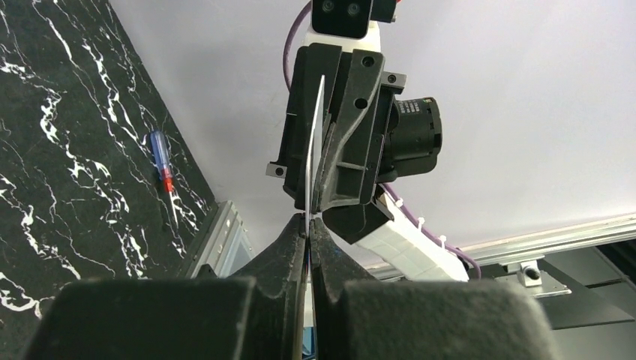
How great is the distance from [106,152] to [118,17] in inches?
9.97

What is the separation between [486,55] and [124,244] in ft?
2.07

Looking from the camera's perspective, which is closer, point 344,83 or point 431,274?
point 344,83

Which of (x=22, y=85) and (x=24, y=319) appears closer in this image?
(x=24, y=319)

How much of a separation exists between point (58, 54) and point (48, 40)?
0.64 inches

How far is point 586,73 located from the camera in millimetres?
554

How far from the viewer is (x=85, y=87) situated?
423 millimetres

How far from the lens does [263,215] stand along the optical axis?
2.521 ft

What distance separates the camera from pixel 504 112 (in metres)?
0.60

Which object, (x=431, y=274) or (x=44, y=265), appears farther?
(x=431, y=274)

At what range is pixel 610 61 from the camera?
542 millimetres

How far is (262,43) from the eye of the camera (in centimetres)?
56.5

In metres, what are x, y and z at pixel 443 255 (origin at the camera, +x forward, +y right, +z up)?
(0.410, 0.167, -0.092)

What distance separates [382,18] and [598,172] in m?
0.70

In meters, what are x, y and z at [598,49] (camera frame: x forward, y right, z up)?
(0.532, 0.476, 0.221)

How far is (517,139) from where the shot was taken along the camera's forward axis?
24.73 inches

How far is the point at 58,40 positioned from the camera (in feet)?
1.31
